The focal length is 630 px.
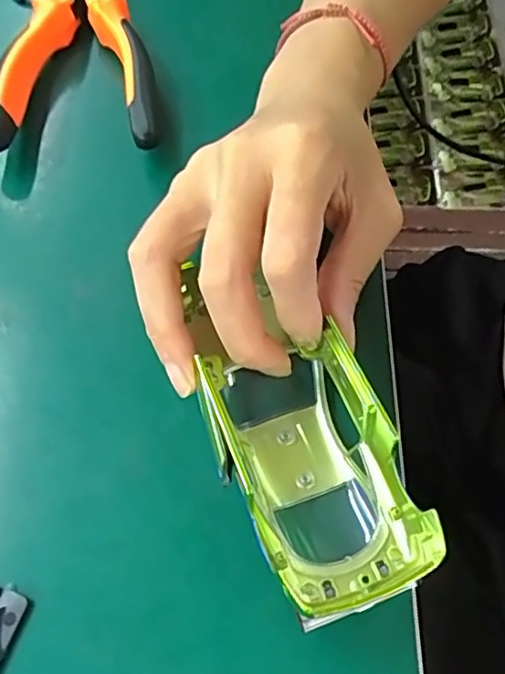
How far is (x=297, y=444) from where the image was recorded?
237 mm

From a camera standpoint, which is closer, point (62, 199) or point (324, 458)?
point (324, 458)

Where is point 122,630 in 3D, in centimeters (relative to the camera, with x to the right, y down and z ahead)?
(-4.3, 9.8, 21.0)

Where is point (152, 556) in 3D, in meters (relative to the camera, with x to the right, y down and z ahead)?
(-0.035, 0.078, 0.222)

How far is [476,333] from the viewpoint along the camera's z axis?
1.405 ft

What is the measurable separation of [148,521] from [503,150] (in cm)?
102.0

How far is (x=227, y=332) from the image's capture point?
21.4cm

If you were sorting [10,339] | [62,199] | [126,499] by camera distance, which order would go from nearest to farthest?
[126,499]
[10,339]
[62,199]

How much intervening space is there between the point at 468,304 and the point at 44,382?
0.306 m

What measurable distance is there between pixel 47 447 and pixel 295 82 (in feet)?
0.585

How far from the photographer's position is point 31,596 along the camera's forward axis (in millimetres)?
211

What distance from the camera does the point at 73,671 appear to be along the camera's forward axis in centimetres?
20.2

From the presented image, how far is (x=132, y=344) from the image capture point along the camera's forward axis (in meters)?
0.260

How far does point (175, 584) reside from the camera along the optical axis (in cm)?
21.9

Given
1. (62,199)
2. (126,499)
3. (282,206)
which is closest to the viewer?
(282,206)

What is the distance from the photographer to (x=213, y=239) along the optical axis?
20.8cm

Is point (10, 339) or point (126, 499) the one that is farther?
point (10, 339)

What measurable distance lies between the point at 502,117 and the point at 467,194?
0.176 m

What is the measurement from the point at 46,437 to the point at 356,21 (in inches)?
8.83

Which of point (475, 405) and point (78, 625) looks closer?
point (78, 625)

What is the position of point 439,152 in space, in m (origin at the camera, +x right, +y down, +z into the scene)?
(0.310, -0.305, 1.041)

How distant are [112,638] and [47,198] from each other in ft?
0.623

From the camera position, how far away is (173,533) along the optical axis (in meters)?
0.227
